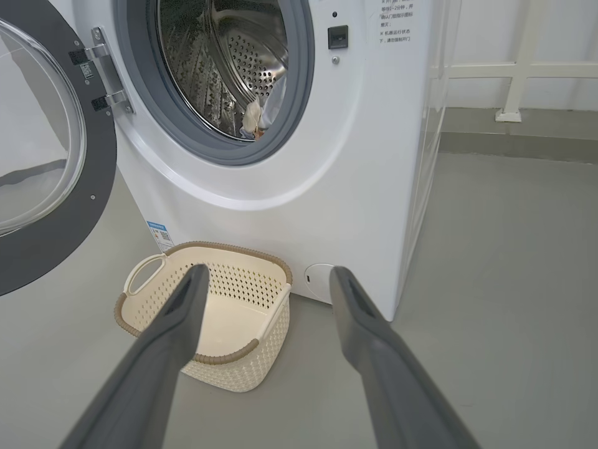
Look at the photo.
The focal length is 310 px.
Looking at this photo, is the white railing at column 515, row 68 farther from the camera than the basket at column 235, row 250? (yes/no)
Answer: yes
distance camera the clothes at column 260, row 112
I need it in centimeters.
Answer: Roughly 51.0 centimeters.
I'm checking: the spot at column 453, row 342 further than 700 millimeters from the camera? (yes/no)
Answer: no
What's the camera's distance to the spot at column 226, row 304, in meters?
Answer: Close to 0.625 meters.
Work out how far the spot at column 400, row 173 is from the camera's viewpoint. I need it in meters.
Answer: 0.372 meters from the camera.
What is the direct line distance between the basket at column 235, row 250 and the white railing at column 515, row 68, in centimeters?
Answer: Around 92.1 centimeters, point to point.
